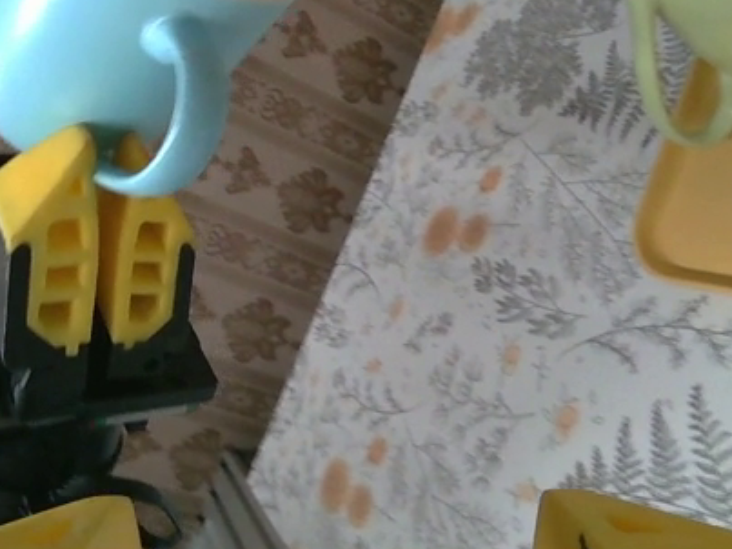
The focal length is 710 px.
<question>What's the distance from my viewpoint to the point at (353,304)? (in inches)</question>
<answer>Looks like 23.6 in.</answer>
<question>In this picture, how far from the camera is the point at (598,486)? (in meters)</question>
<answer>Close to 0.336 m.</answer>
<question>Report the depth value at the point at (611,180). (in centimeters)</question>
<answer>Maybe 39.6 cm.</answer>
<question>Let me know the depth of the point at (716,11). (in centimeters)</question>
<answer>It's roughly 27.4 cm from the lens.</answer>
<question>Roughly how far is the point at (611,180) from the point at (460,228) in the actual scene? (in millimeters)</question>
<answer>Close to 129 mm.</answer>
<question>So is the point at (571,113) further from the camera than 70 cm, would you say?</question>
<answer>no</answer>
